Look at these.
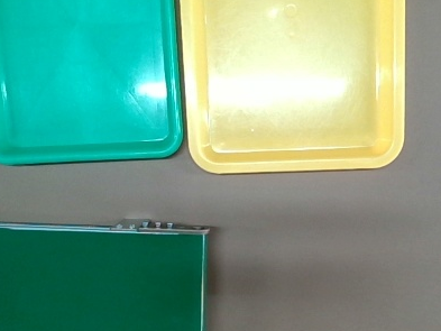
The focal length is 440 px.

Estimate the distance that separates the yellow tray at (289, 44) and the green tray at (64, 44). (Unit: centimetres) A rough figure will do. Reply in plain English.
It's about 28 cm.
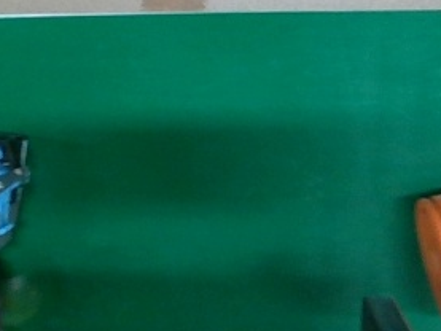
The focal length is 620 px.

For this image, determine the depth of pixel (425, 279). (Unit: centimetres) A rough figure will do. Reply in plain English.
About 22 cm from the camera.
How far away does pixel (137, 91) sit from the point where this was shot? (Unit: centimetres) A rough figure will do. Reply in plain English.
The camera is 22 cm from pixel (137, 91).
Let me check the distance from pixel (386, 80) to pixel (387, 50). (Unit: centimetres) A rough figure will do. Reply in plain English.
Best guess: 1 cm.
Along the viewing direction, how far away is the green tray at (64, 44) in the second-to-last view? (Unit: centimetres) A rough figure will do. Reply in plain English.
Looks like 58 cm.
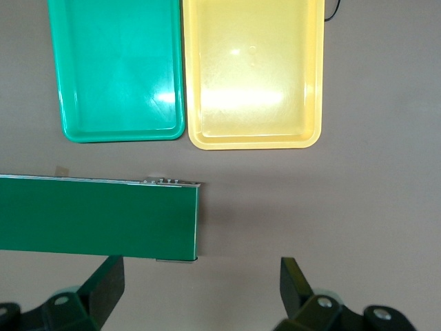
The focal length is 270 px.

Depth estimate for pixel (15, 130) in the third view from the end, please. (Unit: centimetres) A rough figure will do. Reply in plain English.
That's 59 cm.
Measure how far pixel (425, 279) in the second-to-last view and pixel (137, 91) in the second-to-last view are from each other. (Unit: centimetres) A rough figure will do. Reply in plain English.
Somewhere around 12 cm.
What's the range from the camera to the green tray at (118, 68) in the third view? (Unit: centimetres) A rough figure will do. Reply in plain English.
It's roughly 55 cm from the lens.
